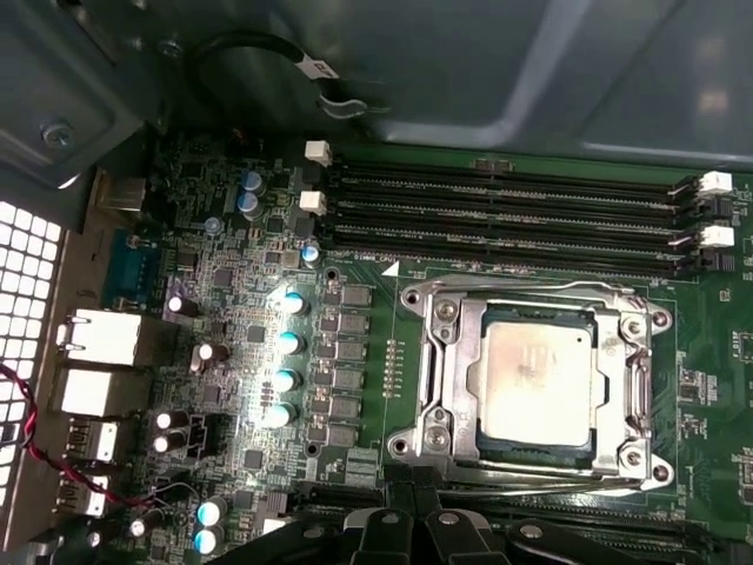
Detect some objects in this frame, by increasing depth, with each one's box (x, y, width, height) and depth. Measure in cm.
- red and black wire: [0, 364, 153, 143], 14.1 cm
- cylindrical capacitor: [193, 525, 32, 31], 16.0 cm
- cylindrical capacitor: [196, 496, 32, 31], 16.2 cm
- cylindrical capacitor: [155, 410, 34, 20], 16.4 cm
- cylindrical capacitor: [153, 431, 34, 22], 16.4 cm
- cylindrical capacitor: [129, 508, 36, 30], 16.5 cm
- cylindrical capacitor: [262, 403, 34, 25], 16.7 cm
- cylindrical capacitor: [199, 343, 30, 18], 16.8 cm
- cylindrical capacitor: [272, 368, 28, 25], 16.8 cm
- cylindrical capacitor: [276, 331, 29, 24], 17.0 cm
- cylindrical capacitor: [167, 295, 33, 23], 17.1 cm
- cylindrical capacitor: [281, 292, 27, 23], 17.3 cm
- cylindrical capacitor: [301, 244, 21, 24], 17.5 cm
- green motherboard: [102, 135, 651, 429], 17.6 cm
- black RAM slot: [321, 231, 354, 47], 17.9 cm
- cylindrical capacitor: [236, 192, 28, 29], 18.0 cm
- black RAM slot: [335, 207, 338, 46], 18.1 cm
- cylindrical capacitor: [241, 171, 25, 26], 18.2 cm
- black RAM slot: [328, 185, 346, 42], 18.3 cm
- black RAM slot: [333, 161, 344, 43], 18.5 cm

